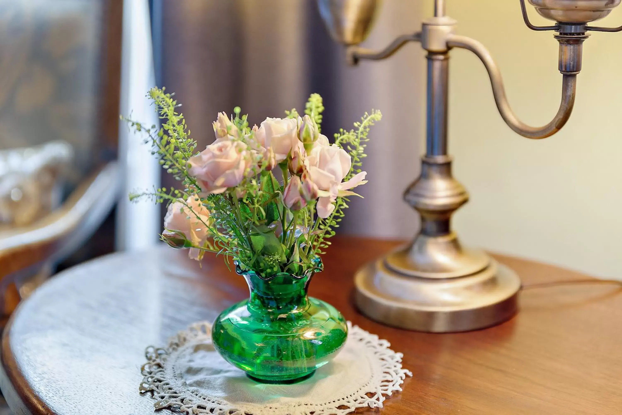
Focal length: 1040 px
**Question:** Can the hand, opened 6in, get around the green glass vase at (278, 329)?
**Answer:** Yes

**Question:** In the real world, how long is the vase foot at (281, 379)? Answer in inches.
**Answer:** I'd say 2.1in.

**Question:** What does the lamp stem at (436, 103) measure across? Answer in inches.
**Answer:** The lamp stem at (436, 103): about 0.7in.

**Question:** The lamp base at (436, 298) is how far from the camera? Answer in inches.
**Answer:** It's about 36.6in away.

